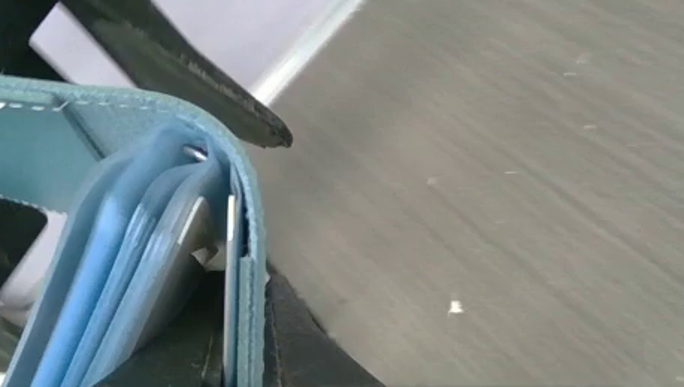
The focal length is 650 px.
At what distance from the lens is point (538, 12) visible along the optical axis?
0.634 m

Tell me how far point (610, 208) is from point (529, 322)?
0.110m

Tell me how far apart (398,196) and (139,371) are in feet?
1.790

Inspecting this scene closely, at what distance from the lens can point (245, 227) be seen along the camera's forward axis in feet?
0.337

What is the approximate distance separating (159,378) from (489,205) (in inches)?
20.59

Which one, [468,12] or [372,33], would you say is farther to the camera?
[372,33]

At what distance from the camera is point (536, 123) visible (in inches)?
23.38

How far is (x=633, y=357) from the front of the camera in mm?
494

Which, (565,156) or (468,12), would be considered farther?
(468,12)

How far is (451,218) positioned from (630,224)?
140 mm

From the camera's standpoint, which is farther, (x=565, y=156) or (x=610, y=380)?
(x=565, y=156)

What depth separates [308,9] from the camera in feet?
2.692

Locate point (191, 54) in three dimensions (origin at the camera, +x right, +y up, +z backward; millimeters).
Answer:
(-47, 44, -200)

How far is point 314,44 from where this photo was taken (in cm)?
74.8

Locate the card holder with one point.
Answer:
[5, 120]

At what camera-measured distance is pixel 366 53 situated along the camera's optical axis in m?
0.706

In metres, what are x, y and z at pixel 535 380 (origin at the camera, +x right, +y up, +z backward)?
(0.146, -0.144, -0.514)

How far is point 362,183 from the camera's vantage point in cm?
64.8
